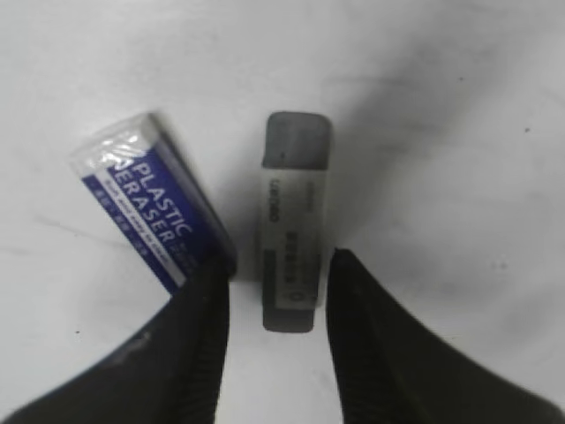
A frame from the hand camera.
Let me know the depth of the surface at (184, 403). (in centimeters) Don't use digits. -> Seven centimetres
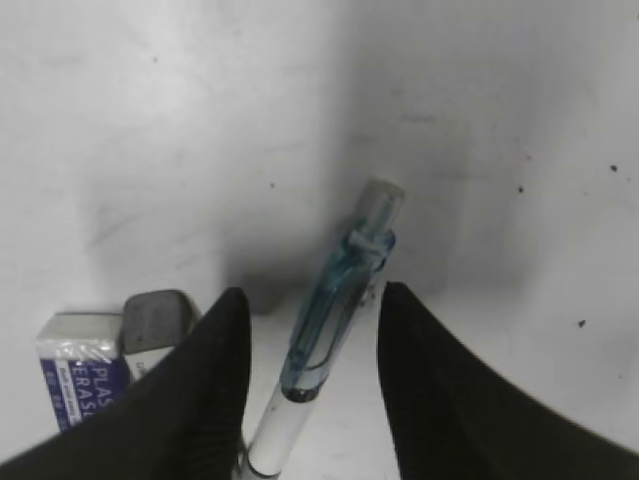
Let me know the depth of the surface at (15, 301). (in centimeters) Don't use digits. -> Twelve centimetres
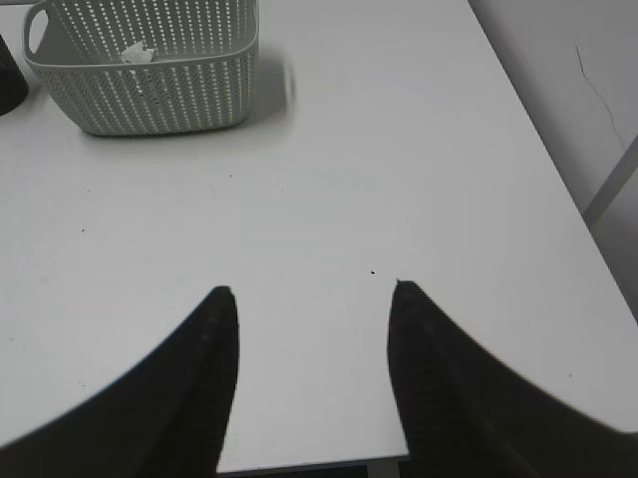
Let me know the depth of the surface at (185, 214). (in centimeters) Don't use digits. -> Forty-three centimetres
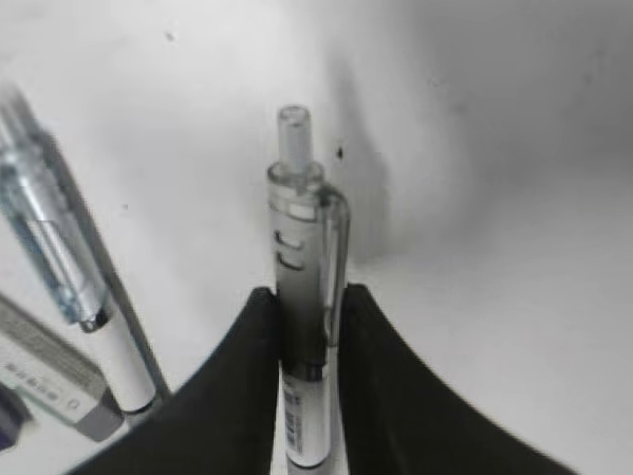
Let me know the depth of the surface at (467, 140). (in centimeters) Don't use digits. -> Twelve centimetres
